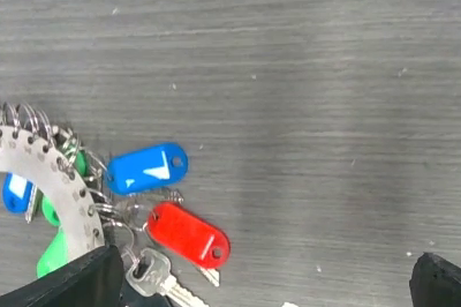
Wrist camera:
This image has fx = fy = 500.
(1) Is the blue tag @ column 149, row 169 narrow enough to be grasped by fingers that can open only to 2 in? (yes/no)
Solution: Yes.
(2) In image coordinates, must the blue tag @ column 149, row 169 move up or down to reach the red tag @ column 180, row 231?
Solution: Down.
